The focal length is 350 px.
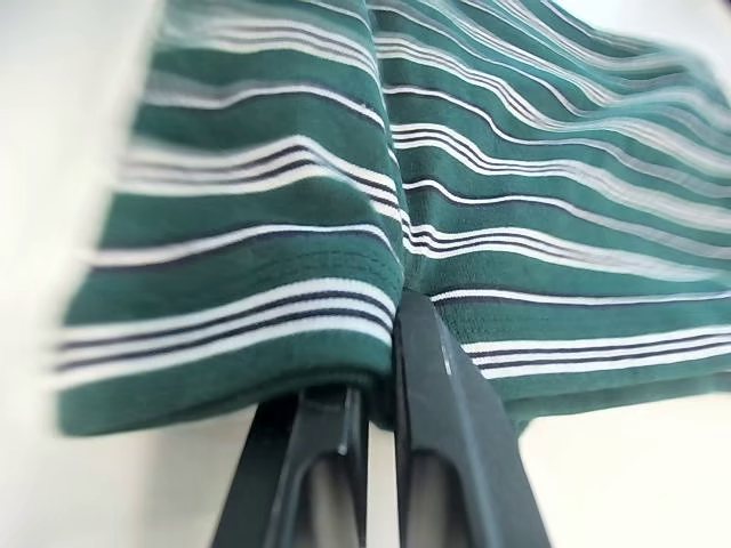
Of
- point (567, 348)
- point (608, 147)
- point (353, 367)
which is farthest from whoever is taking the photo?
point (608, 147)

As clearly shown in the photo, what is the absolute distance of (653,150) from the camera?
0.562ft

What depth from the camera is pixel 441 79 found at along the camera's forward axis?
0.134m

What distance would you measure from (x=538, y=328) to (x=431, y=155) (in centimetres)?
6.7

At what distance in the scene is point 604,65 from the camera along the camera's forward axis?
19.0 centimetres

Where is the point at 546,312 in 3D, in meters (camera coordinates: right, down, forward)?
(0.057, 0.007, 0.113)

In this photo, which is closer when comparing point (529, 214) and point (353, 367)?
point (353, 367)

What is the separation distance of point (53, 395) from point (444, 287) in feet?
0.395

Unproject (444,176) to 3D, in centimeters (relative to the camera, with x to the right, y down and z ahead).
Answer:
(2.6, -3.9, 11.9)

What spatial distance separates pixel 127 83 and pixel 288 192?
0.098 metres

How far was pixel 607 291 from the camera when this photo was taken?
4.99 inches

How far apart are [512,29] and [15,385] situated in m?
0.245

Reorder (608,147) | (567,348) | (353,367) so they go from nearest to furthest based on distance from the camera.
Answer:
(353,367) < (567,348) < (608,147)

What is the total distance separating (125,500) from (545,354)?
13.6 cm

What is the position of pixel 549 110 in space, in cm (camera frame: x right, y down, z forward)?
(8.3, -8.3, 16.1)

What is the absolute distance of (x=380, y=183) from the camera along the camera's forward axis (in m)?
0.094

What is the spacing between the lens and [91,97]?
0.421ft

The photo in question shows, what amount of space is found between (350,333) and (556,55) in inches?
7.82

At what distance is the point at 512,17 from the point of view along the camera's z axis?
0.173 meters

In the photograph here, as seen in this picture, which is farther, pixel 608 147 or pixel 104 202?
pixel 608 147

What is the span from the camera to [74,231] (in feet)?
0.377

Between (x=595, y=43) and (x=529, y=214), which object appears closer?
(x=529, y=214)

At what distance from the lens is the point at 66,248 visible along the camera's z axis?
11.3cm
